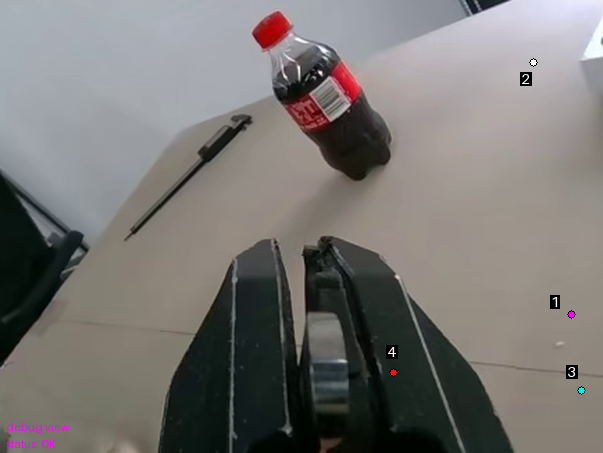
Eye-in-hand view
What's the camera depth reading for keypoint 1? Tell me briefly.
About 273 millimeters from the camera.
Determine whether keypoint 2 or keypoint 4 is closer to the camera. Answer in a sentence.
Pretty sure it's keypoint 4.
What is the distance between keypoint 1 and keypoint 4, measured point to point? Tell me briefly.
About 241 millimeters apart.
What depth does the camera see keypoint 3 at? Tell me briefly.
Somewhere near 247 millimeters.
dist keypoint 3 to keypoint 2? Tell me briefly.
Approximately 273 millimeters.
